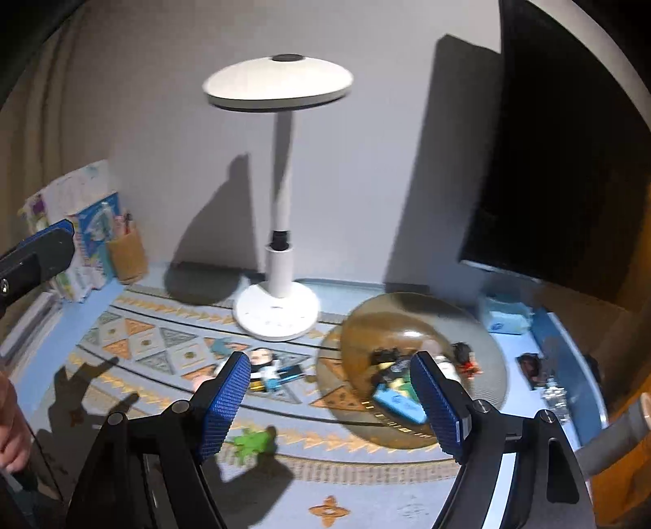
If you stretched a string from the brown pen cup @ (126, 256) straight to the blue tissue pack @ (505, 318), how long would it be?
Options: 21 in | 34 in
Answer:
34 in
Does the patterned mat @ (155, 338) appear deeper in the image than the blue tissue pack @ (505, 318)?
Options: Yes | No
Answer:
No
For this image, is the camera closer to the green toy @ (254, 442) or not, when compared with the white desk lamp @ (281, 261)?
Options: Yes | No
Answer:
Yes
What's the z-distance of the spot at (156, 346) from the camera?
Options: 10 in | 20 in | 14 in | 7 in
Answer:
14 in
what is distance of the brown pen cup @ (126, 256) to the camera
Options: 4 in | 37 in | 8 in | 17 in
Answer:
17 in
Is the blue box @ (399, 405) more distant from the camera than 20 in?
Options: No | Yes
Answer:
No
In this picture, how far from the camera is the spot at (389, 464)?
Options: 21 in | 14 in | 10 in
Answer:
10 in
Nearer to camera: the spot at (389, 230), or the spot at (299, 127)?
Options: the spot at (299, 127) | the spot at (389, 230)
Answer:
the spot at (299, 127)
